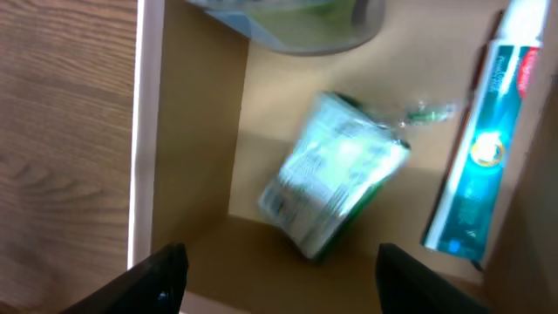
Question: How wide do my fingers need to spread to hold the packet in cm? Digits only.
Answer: 5.4

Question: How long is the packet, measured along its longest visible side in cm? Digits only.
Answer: 9.0

